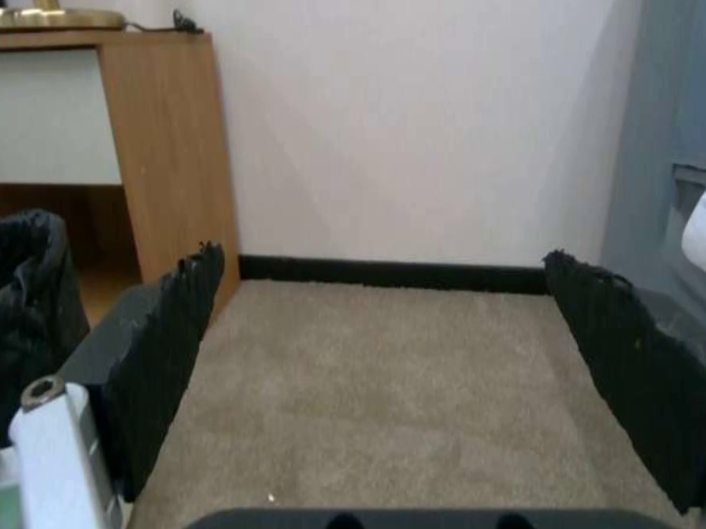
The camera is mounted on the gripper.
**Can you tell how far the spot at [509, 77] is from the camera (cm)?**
about 75.8 cm

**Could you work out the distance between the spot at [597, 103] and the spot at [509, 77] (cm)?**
about 17.3 cm

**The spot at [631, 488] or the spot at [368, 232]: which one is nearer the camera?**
the spot at [631, 488]

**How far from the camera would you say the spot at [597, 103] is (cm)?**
about 74.5 cm

